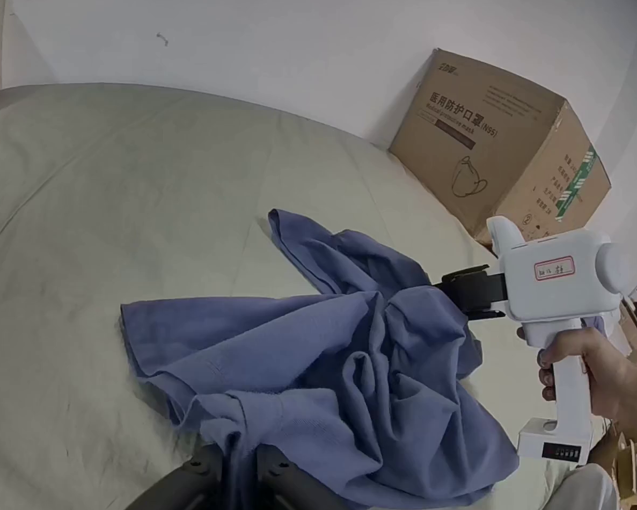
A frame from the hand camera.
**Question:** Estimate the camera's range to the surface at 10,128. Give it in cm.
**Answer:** Approx. 35.0 cm

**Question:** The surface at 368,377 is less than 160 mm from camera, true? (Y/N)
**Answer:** N

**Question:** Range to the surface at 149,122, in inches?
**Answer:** Approx. 20.8 in

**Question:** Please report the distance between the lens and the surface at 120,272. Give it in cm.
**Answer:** Approx. 22.3 cm

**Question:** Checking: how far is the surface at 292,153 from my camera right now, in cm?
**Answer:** Approx. 64.5 cm

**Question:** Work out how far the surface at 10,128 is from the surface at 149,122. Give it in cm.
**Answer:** Approx. 29.3 cm

